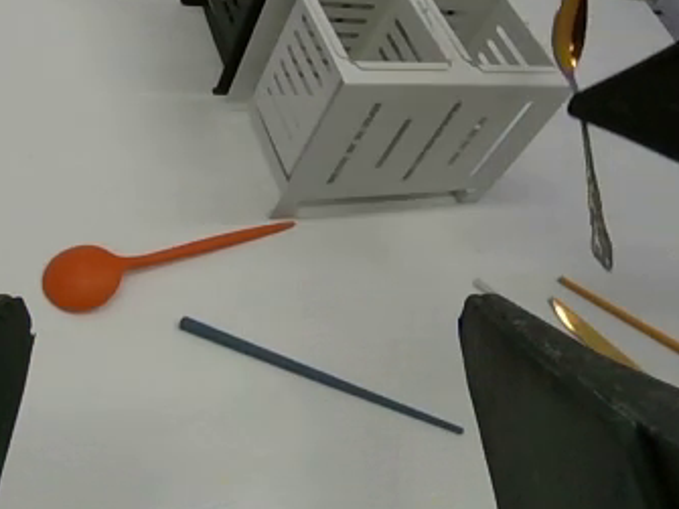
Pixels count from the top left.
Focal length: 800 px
**Question:** What distance lies between the gold spoon located at (574, 15) and the tips of the gripper?
**Answer:** The Euclidean distance from the gripper fingertips to the gold spoon located at (574, 15) is 36.2 centimeters.

**Question:** Would the hand remain short of the white holder located at (402, 86) following a 40 centimeters forward move along its axis?
**Answer:** No.

**Question:** Would lining up on the white holder located at (402, 86) mean heading right?
**Answer:** Yes.

